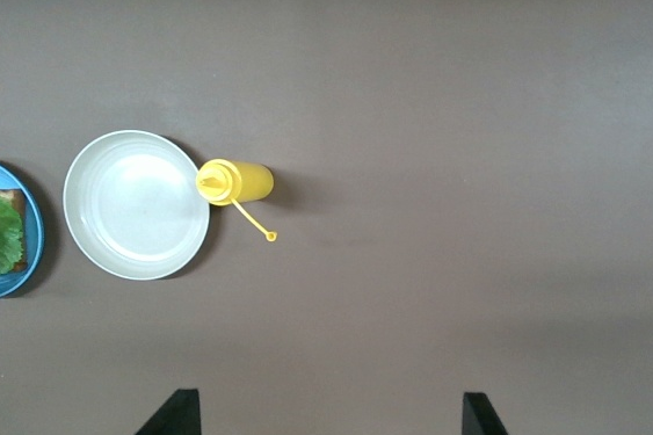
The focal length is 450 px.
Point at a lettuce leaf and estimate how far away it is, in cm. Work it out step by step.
Pixel: (5, 218)
Edges: (6, 201), (6, 272)
Apparent span = 272 - 201 = 71 px
Physical span ≈ 9.6 cm
Distance from the camera = focal length * physical span / apparent span = 450 * 9.6 / 71 = 60.8 cm
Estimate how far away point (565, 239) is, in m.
0.588
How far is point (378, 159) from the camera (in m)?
0.586
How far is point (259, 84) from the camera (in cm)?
58.1
